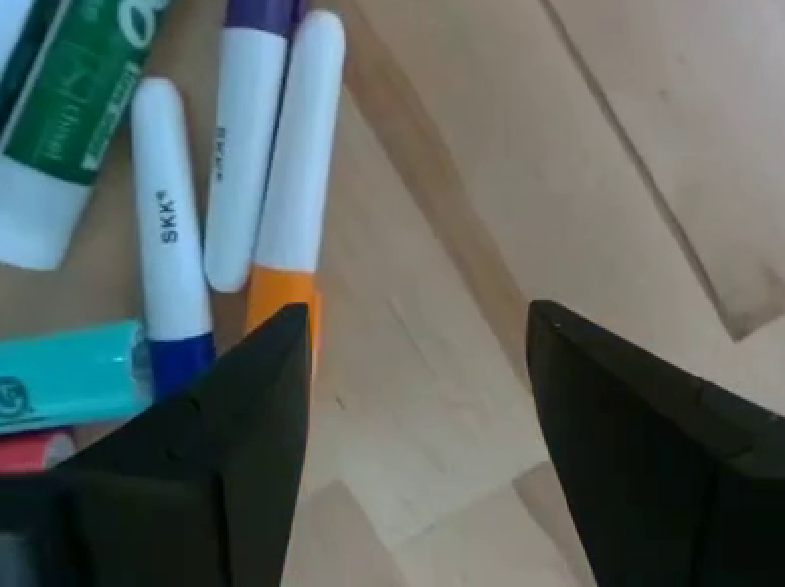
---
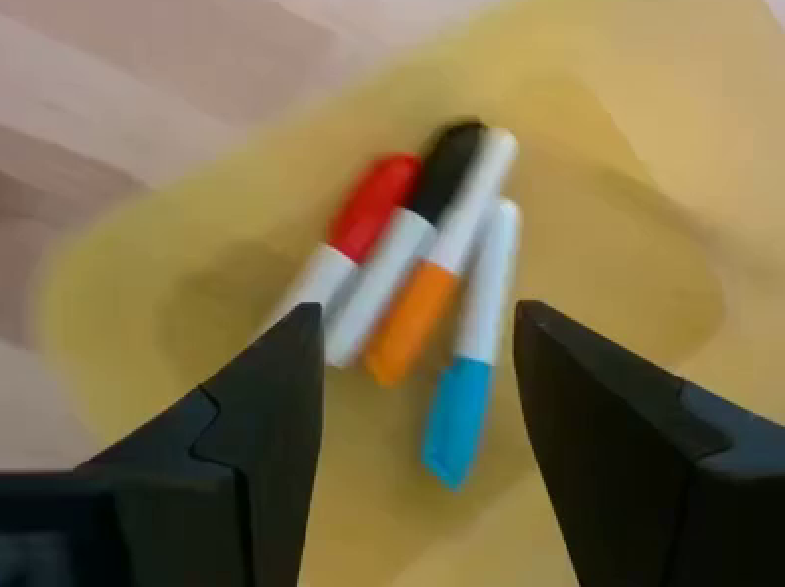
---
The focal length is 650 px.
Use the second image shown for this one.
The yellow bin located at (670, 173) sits fifteen centimetres from the gripper's fingertips.
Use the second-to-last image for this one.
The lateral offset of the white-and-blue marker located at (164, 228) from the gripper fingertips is five centimetres left.
